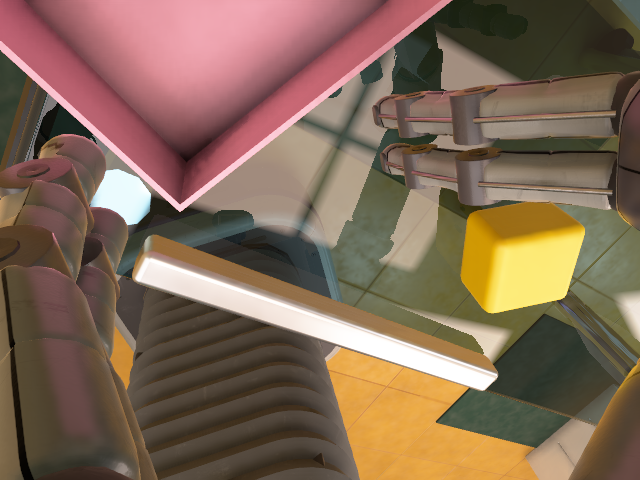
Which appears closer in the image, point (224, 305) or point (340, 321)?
point (224, 305)

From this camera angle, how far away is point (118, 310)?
0.872m

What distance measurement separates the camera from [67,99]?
0.617ft

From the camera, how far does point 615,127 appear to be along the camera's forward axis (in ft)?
0.400

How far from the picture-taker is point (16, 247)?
0.235ft

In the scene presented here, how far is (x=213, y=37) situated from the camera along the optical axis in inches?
9.27

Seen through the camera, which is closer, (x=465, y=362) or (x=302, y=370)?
(x=465, y=362)

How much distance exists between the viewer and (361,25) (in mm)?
241

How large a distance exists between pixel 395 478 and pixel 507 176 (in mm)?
2137

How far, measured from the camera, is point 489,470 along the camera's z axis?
209.9cm

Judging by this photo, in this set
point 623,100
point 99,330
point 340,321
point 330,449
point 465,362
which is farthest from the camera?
point 330,449

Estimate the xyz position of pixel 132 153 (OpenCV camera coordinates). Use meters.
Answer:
(-0.091, -0.042, 0.211)

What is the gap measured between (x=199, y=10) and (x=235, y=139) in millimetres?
68

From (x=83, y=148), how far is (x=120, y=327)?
88.2cm

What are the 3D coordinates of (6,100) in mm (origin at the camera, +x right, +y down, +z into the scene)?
(-621, -276, 861)

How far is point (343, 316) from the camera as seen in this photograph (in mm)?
338

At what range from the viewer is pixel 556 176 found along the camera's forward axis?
140 mm

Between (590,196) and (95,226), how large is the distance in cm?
14.8

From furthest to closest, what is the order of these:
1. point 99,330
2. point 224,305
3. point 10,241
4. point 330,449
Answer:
point 330,449 → point 224,305 → point 99,330 → point 10,241

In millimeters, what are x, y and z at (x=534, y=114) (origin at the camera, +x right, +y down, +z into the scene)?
(67, -39, 135)

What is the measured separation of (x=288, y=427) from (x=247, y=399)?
0.220ft

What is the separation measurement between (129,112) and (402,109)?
0.496 ft

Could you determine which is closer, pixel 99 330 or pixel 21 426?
pixel 21 426
